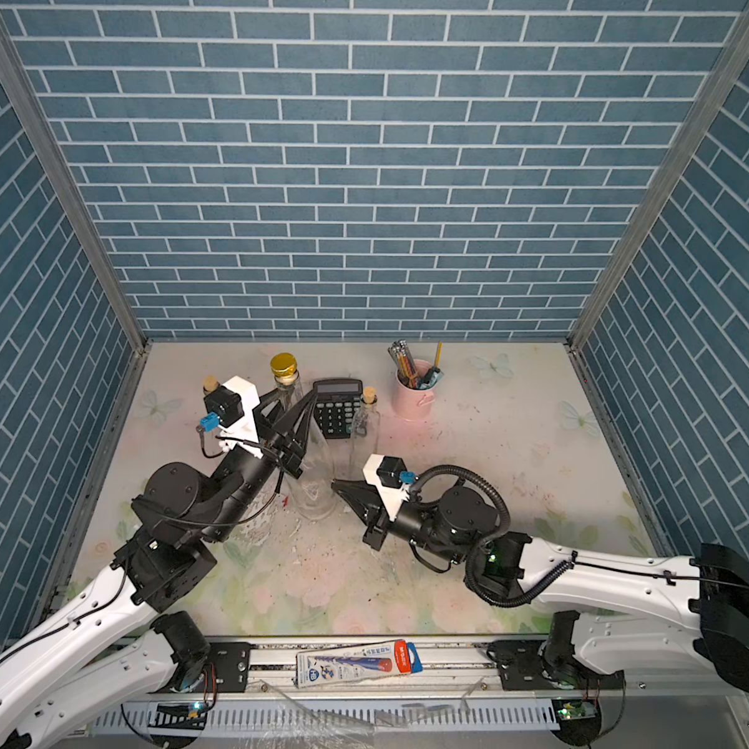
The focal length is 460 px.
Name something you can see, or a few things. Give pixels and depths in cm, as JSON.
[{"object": "pens in bucket", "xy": [399, 351], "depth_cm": 97.0}]
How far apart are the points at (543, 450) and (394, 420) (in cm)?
33.9
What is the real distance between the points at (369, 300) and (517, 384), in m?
0.430
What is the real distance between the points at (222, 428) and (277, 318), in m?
0.780
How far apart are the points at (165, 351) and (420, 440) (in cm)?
70.6
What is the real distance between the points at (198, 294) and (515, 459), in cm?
85.5
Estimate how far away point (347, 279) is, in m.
1.112
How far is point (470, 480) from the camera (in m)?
0.465
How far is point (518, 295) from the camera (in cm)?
115.7
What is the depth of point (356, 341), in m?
1.268
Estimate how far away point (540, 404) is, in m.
1.112
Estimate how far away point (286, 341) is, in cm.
127.1
